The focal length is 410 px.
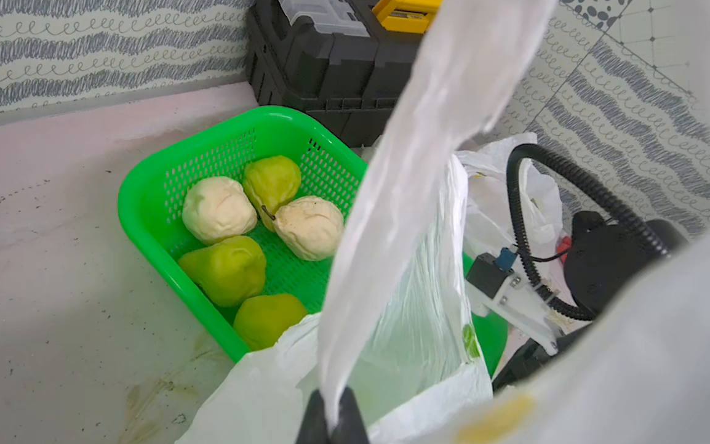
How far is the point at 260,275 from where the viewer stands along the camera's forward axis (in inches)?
16.89

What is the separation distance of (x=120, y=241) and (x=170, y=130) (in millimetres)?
176

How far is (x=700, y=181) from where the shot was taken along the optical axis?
0.666 m

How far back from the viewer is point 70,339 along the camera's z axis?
37.7cm

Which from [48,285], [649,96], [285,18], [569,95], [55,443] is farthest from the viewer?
[569,95]

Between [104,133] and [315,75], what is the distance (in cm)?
28.0

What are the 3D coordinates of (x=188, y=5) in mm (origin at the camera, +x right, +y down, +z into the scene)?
(-231, -281, 537)

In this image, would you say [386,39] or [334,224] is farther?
[386,39]

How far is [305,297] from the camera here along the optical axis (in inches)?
19.34

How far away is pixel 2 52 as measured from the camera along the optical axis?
0.432 meters

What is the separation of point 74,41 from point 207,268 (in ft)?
1.081

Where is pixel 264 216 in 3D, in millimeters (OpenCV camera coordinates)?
(-111, -8, 498)

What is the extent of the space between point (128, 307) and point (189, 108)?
297 mm

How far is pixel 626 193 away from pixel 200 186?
705 millimetres

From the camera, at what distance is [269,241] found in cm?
51.5

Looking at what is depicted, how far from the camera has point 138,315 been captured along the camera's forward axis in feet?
1.350

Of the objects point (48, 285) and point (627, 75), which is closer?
point (48, 285)

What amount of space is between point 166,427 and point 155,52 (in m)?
0.453

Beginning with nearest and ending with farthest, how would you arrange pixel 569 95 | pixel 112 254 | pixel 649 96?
pixel 112 254
pixel 649 96
pixel 569 95

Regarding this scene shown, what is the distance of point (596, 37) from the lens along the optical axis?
685 millimetres

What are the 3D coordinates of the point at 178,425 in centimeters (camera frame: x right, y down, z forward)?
(-15.8, 16.7, 37.7)

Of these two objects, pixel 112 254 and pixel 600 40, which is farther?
pixel 600 40

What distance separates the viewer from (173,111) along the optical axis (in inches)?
22.52
